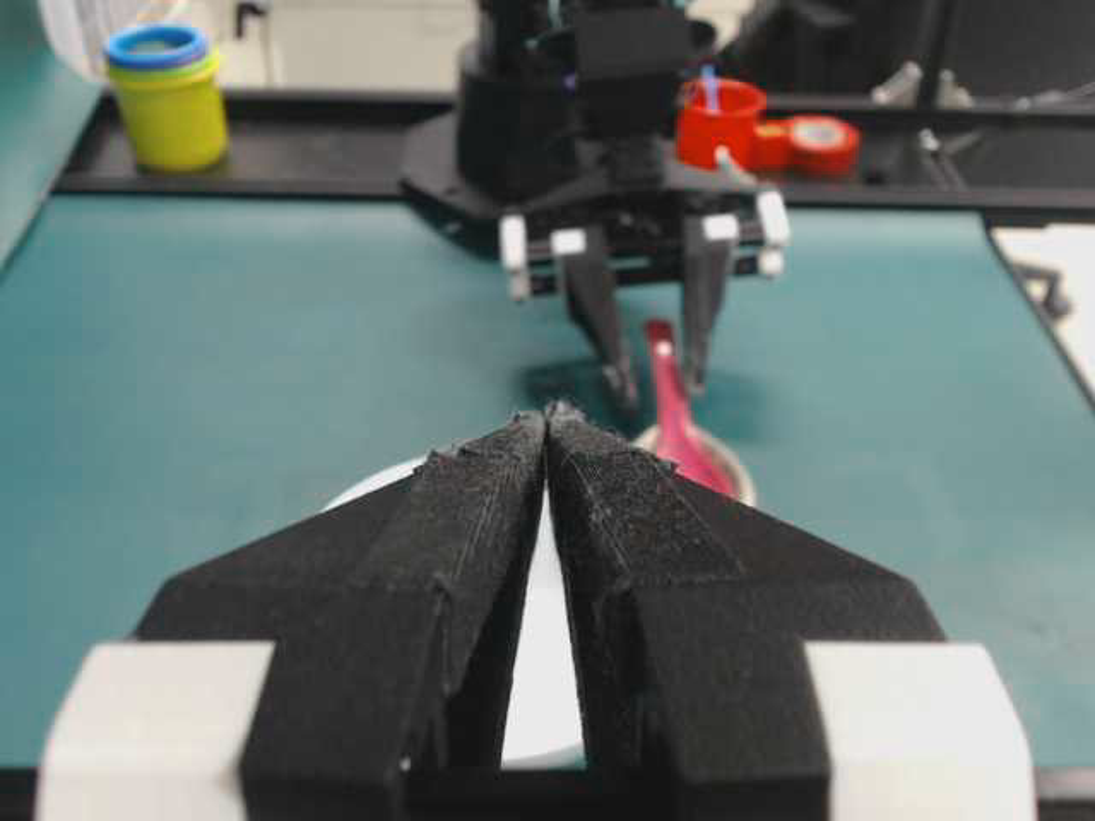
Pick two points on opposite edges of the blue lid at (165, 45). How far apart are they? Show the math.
Real size: about 6.2 cm
Edges: (105, 49), (205, 43)
Size in pixels = sqrt((205 - 105)^2 + (49 - 43)^2) = 100 px
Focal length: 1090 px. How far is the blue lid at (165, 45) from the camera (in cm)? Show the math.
Depth = focal length * real size / size in pixels = 1090 * 6.2 / 100 = 67.6 cm
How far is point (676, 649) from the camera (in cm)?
6.2
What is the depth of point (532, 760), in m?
0.35
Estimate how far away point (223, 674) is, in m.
0.06
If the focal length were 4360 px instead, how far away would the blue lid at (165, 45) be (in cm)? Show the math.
Depth = focal length * real size / size in pixels = 4360 * 6.2 / 100 = 270.3 cm
